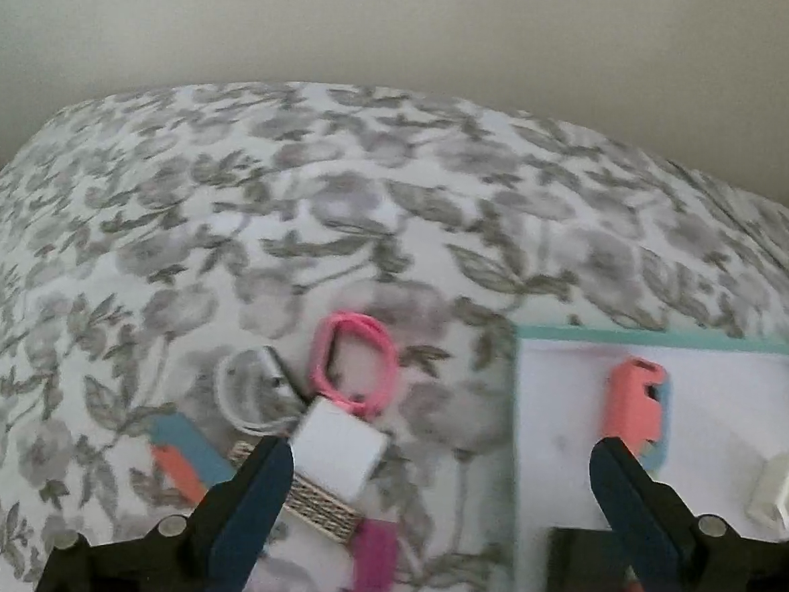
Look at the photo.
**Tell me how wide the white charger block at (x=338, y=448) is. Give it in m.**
0.043 m.

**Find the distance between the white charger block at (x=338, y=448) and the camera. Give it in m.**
0.196 m.

